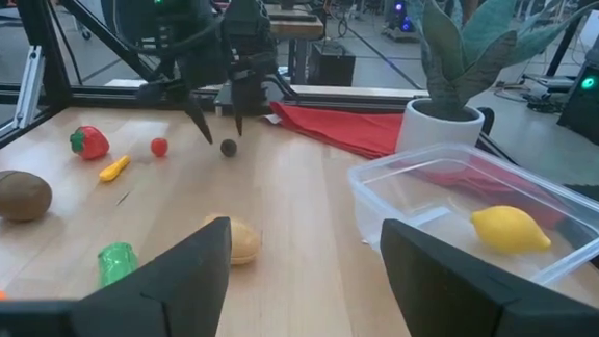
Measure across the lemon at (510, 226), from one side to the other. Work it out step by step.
Real size ≈ 4.4 cm
Opposite edges: (510, 206), (510, 253)
Size in the image = 253 - 206 = 47 px
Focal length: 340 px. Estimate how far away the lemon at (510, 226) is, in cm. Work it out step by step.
Distance from the camera = focal length · real size / size in the image = 340 · 4.4 / 47 = 31.8 cm
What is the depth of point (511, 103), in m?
3.270
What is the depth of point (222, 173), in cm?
44.4
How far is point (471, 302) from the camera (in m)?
0.064
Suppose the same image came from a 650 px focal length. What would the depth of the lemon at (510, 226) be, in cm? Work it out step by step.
Distance from the camera = focal length · real size / size in the image = 650 · 4.4 / 47 = 60.9 cm
